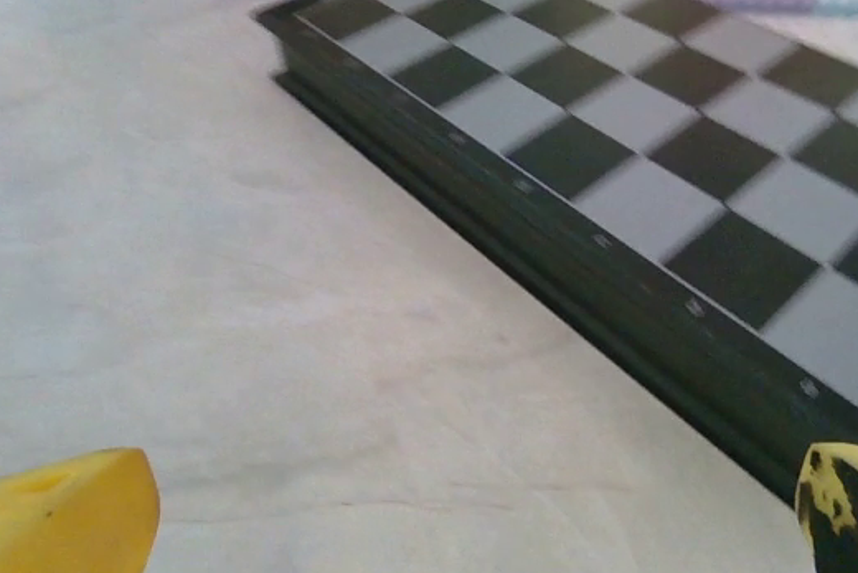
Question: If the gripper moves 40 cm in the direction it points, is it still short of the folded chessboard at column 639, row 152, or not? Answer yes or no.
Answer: No.

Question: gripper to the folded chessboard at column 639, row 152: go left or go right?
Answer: Right.

